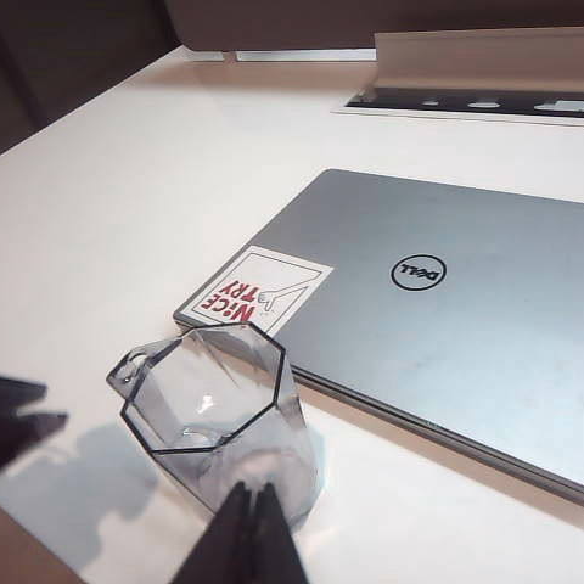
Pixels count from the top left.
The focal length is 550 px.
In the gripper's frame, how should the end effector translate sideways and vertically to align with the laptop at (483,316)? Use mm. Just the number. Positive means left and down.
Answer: -118, 121
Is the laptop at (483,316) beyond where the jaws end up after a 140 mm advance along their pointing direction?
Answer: Yes
